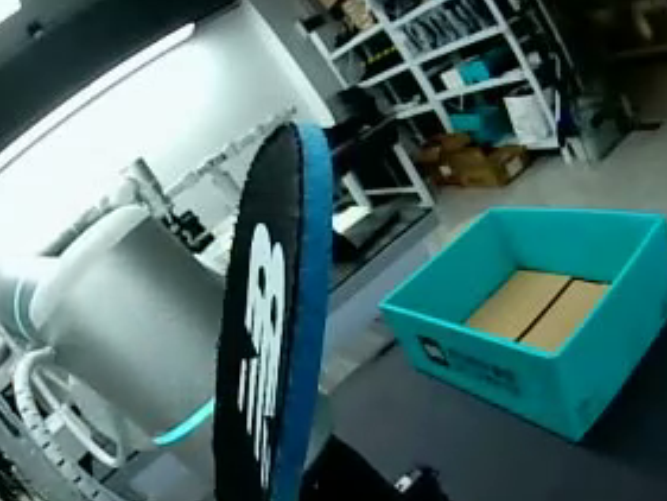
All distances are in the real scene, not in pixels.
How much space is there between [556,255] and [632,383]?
30.7 cm

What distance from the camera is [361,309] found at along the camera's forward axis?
144.1 cm

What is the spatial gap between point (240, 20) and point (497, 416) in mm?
5073

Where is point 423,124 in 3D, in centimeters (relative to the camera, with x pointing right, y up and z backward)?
(91.0, 128.2, -487.7)

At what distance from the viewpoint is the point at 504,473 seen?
0.543 metres

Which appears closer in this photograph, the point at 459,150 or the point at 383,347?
the point at 383,347

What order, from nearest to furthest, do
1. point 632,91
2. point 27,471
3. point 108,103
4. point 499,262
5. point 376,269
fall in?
point 499,262, point 376,269, point 27,471, point 632,91, point 108,103

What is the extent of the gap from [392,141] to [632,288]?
10.771 feet

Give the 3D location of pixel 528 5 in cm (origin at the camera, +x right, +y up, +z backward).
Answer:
(126.5, 162.9, -279.4)

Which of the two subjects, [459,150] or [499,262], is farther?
[459,150]

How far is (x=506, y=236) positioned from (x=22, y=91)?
15.436ft

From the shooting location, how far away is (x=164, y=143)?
450.1 centimetres

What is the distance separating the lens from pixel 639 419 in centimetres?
49.5

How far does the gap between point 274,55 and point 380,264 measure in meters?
4.103

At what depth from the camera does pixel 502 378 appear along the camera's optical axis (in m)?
0.596

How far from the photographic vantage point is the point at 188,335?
25.5 centimetres

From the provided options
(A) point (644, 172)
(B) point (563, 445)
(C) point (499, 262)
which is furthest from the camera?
(A) point (644, 172)

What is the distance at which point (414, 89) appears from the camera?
15.383 ft

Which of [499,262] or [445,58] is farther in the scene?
[445,58]

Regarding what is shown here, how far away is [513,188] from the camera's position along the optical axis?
3.403 meters

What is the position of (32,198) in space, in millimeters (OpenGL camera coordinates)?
(-2749, 606, -4034)

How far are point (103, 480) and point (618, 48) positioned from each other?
229.04 inches

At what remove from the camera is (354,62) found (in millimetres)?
5019
